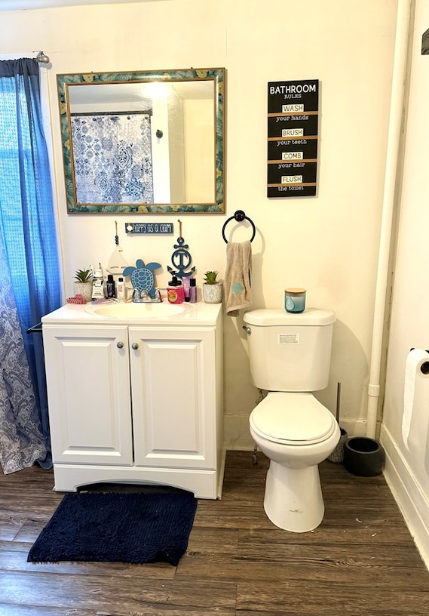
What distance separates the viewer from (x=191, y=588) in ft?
5.48

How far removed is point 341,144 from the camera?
2.27 m

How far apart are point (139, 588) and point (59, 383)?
938mm

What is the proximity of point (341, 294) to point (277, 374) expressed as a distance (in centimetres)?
56

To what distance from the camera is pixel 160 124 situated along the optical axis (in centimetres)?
234

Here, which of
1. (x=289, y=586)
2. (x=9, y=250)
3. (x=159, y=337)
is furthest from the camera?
(x=9, y=250)

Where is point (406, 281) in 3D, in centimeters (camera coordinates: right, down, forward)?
(90, -12, 215)

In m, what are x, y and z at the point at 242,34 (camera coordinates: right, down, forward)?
(0.14, -1.32, 2.23)

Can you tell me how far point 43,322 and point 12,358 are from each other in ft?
1.65

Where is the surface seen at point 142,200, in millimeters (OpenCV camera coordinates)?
(-375, -564, 2432)

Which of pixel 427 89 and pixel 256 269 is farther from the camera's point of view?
pixel 256 269

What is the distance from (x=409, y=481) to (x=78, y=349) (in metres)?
1.59

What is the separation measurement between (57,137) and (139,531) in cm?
197

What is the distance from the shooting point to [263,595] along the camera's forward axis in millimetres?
1634

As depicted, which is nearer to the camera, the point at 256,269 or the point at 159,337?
the point at 159,337

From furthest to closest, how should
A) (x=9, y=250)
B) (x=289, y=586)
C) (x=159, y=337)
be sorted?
(x=9, y=250)
(x=159, y=337)
(x=289, y=586)

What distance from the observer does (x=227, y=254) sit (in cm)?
233

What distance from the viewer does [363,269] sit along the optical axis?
238 cm

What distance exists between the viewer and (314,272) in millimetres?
2415

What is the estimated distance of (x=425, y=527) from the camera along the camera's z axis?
5.88ft

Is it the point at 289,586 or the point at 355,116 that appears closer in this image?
the point at 289,586

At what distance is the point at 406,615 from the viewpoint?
1528mm

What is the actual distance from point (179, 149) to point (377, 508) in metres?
1.97
